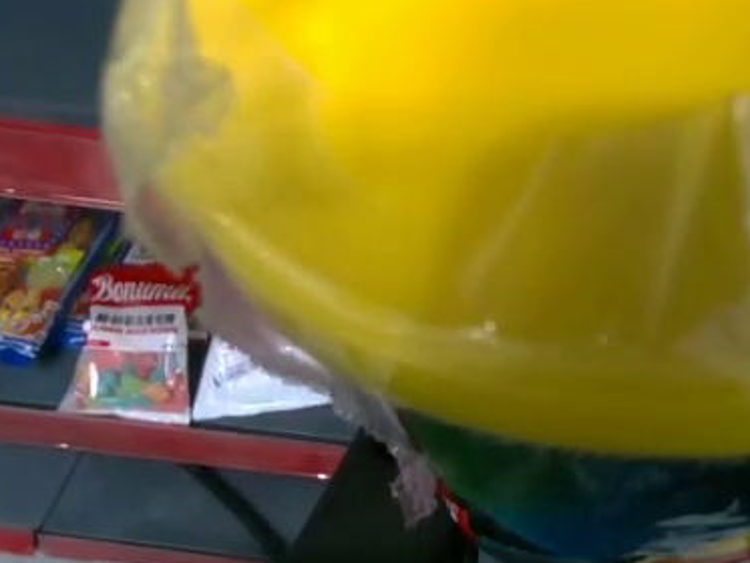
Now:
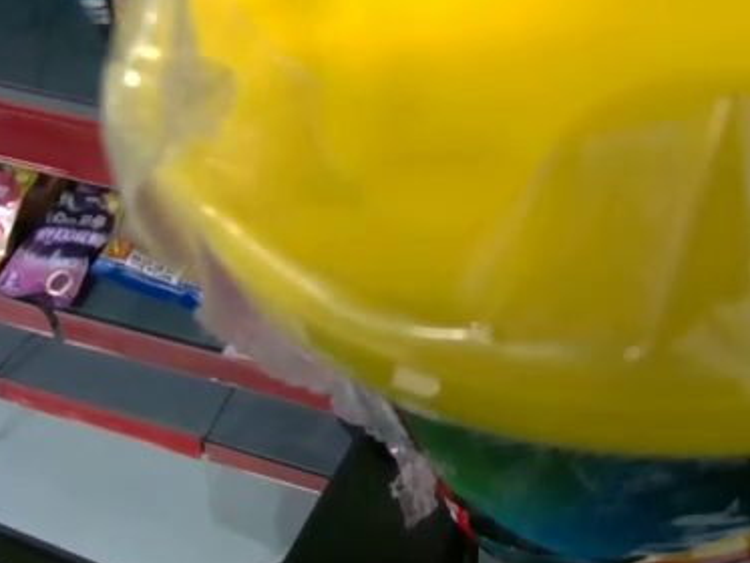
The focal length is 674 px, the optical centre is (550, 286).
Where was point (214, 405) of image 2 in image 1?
[52, 485]
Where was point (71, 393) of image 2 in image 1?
out of view
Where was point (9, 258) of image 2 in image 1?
out of view
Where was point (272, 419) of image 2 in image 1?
[124, 496]
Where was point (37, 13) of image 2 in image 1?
out of view
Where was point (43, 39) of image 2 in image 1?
out of view
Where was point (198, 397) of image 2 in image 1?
[28, 484]
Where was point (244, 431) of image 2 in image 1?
[89, 515]
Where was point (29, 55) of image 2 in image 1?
out of view
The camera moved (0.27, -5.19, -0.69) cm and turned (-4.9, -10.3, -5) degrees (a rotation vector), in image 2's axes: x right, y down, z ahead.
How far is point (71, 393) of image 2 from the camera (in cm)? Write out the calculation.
Match in image 1: out of view, so can't triangulate
Estimated depth: about 125.7 cm
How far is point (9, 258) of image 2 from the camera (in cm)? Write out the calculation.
Match in image 1: out of view, so can't triangulate
Estimated depth: about 83.5 cm
